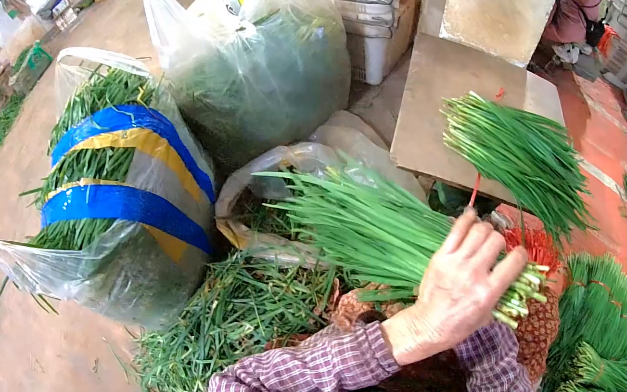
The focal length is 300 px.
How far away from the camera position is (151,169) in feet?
1.600

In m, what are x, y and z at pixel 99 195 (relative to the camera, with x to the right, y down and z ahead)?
(-0.369, -0.012, 0.415)

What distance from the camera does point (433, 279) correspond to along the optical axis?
24.4 cm

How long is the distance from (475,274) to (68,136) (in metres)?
0.747

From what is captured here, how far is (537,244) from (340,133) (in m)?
0.699

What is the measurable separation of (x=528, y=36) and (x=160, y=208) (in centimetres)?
96.6

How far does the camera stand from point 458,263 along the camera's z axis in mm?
229

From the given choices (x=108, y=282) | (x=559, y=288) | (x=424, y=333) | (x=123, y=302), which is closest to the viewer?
(x=424, y=333)

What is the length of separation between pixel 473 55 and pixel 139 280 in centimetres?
95.3

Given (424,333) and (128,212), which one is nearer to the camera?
(424,333)

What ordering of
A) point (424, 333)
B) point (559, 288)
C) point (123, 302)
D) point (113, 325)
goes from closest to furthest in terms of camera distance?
1. point (424, 333)
2. point (123, 302)
3. point (559, 288)
4. point (113, 325)

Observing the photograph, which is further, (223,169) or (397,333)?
(223,169)

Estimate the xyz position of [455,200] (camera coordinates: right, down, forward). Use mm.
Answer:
(293, 3, 567)

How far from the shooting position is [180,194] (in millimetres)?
591

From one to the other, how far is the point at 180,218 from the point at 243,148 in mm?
301

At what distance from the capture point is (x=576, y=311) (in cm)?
58.4

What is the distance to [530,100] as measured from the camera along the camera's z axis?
1.844 ft

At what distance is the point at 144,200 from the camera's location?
1.560 feet

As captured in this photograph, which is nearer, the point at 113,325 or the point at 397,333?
the point at 397,333

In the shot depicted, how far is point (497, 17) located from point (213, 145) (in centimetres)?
84.4

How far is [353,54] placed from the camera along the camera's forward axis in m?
1.027

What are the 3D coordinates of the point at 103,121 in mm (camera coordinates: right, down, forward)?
(-407, -159, 461)

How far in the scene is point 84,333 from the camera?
2.565 ft
